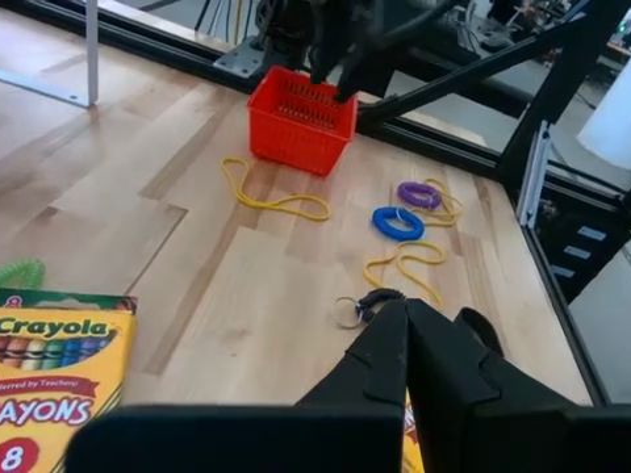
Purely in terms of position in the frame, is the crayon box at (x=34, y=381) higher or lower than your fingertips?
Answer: Lower.
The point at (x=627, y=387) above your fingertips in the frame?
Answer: No.
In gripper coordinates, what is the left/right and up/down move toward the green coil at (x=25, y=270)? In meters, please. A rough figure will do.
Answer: Left: 0.22 m, down: 0.05 m.
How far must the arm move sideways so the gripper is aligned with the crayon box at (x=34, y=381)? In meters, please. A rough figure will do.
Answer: Left: 0.17 m.
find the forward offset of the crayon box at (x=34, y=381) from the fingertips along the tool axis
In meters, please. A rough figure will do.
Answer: 0.07 m.
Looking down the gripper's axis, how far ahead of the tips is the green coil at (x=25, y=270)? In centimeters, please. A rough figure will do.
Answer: 14 cm.
